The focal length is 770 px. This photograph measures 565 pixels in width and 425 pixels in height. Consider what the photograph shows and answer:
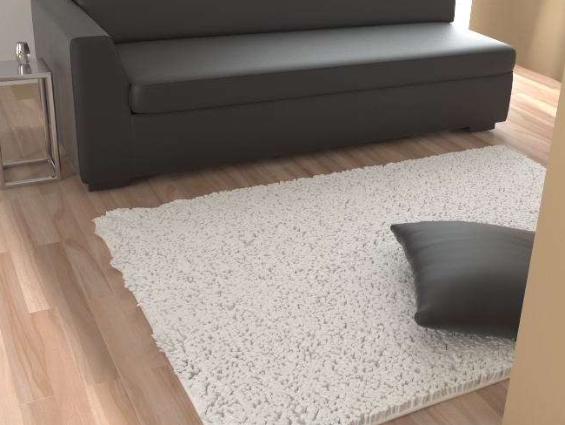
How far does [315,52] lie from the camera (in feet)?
11.4

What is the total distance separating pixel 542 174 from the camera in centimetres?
339

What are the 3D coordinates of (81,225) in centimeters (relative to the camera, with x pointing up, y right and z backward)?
(-4, -75, -294)

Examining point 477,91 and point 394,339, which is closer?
point 394,339

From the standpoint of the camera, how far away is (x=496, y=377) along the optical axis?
2146 mm

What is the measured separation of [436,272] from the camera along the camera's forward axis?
2.30m

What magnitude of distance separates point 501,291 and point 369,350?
421 millimetres

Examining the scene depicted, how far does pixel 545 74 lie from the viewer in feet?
16.4

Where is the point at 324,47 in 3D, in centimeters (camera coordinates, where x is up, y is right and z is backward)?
(78, 20, -356)

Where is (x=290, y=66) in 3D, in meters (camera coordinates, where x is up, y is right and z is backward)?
(0.63, 0.04, -3.29)

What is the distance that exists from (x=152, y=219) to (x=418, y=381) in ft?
4.12

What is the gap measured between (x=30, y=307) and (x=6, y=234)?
51cm

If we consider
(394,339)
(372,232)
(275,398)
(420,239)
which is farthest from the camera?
(372,232)

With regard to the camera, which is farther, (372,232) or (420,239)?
(372,232)

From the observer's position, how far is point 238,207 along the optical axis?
302 centimetres

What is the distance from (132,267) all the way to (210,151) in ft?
2.72

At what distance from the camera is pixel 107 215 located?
2.96 meters

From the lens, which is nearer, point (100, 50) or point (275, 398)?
point (275, 398)

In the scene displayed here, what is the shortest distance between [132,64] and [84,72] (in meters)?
0.32

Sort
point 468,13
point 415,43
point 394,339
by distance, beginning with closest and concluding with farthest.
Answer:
point 394,339
point 415,43
point 468,13

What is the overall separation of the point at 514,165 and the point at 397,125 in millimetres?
587

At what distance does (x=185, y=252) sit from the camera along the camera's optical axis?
270 centimetres

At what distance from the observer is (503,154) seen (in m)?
3.60
